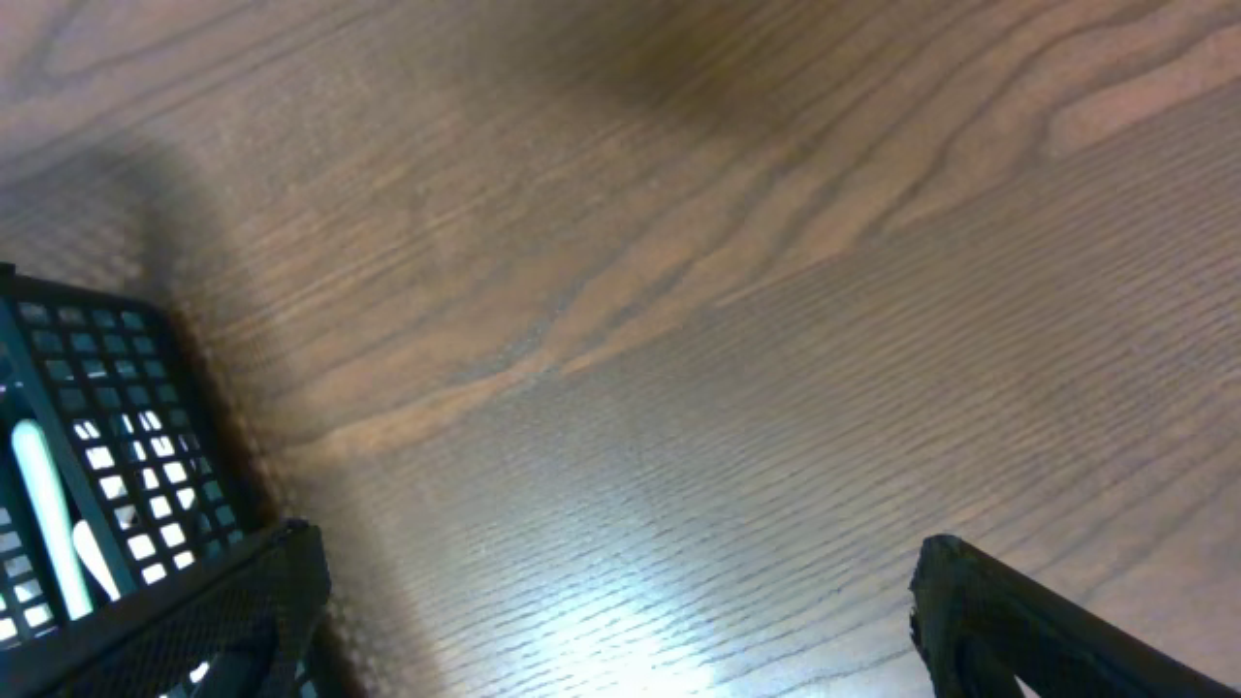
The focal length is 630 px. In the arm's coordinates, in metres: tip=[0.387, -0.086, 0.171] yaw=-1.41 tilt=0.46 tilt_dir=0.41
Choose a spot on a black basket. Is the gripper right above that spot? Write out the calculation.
Black basket: pixel (97, 377)
Spot straight below the gripper: (667, 434)
Error right in the picture: about -0.221 m
Error up in the picture: about 0.024 m
Picture right, in the arm's axes = (cos(yaw), sin(yaw)) = (cos(-1.41), sin(-1.41)) = (0.160, -0.987)
Picture up, in the arm's axes = (-sin(yaw), cos(yaw)) = (0.987, 0.160)
Move = error right * picture right + error up * picture up = -0.221 * (0.160, -0.987) + 0.024 * (0.987, 0.160) = (-0.012, 0.222) m
Goal = tip + move = (0.387, -0.086) + (-0.012, 0.222) = (0.375, 0.136) m
Distance to move = sqrt((-0.012)^2 + 0.222^2) = 0.222 m
Lined up (within 0.02 m)? 0.222 >= 0.02, so no
